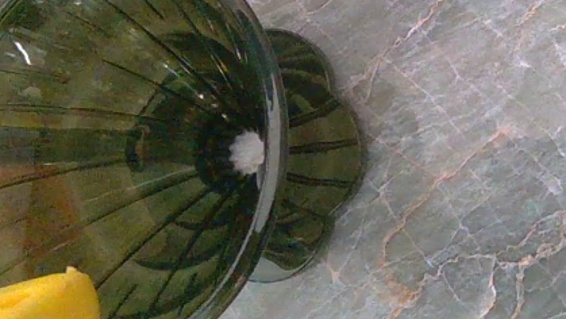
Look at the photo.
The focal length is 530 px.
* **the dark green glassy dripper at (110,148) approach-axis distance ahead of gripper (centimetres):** 8.0
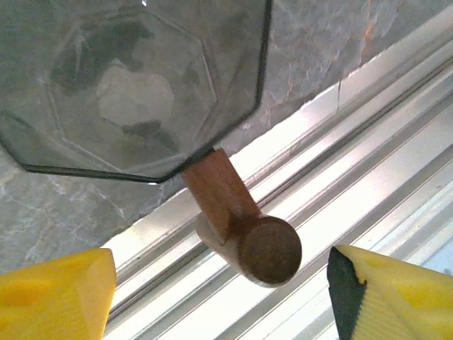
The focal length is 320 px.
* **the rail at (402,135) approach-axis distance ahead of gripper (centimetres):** 11.9
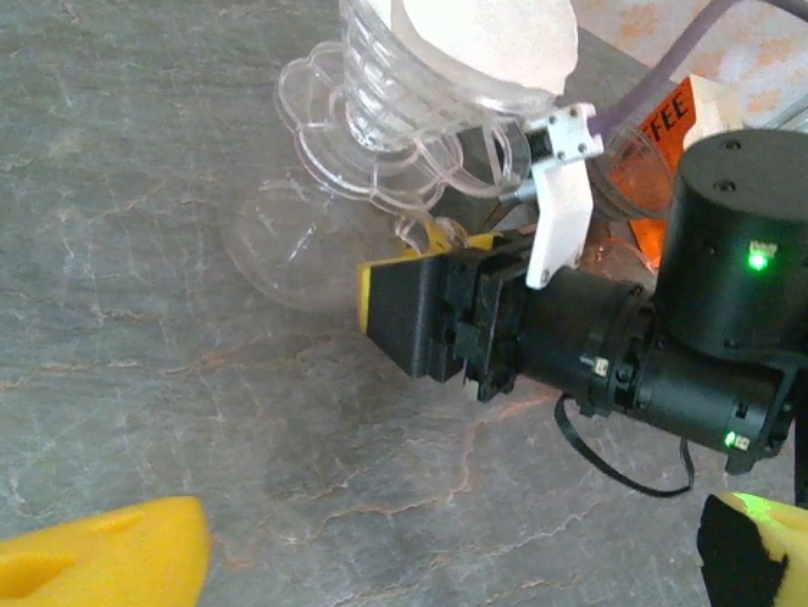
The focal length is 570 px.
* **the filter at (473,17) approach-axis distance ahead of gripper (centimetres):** 15.2
